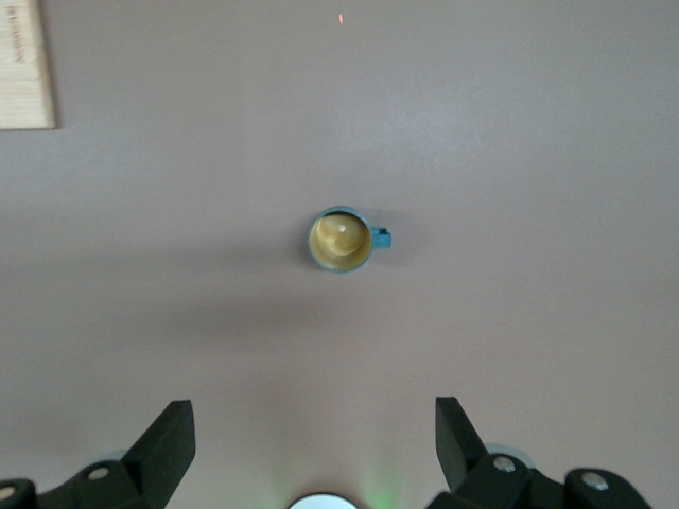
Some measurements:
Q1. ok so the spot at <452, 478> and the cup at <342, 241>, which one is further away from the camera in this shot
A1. the cup at <342, 241>

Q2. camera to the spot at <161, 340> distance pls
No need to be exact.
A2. 648 millimetres

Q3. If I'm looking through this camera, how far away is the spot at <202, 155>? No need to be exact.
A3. 593 millimetres

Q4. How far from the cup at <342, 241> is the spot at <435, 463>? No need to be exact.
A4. 400 millimetres

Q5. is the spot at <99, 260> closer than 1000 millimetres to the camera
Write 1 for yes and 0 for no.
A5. 1

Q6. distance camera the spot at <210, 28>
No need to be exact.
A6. 562 millimetres

